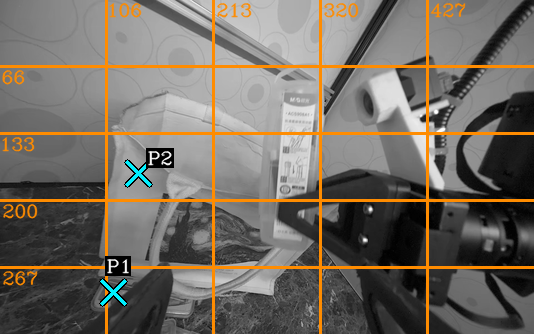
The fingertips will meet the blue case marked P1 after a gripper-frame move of 25.4 centimetres left, 22.8 centimetres down and 12.8 centimetres forward.
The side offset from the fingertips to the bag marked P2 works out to 16.0 centimetres left.
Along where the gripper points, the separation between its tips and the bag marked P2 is 14.6 centimetres.
